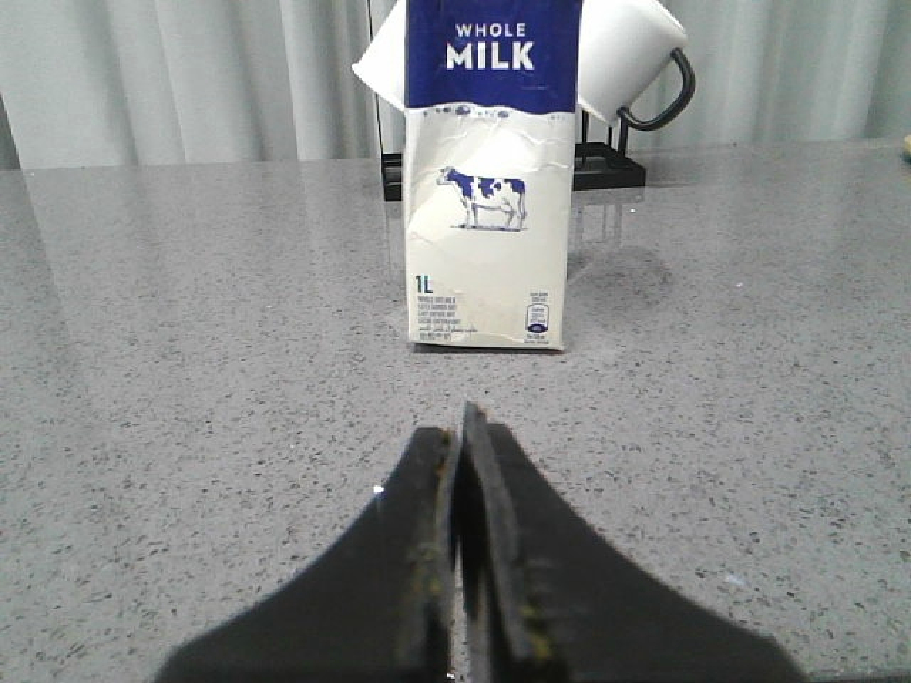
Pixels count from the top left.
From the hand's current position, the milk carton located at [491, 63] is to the right.
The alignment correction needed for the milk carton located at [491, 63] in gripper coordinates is 0.017 m to the right and 0.067 m up.
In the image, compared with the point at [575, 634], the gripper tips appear higher.
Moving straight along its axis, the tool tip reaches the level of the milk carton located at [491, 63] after 0.200 m.
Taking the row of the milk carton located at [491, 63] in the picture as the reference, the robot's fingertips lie below it.
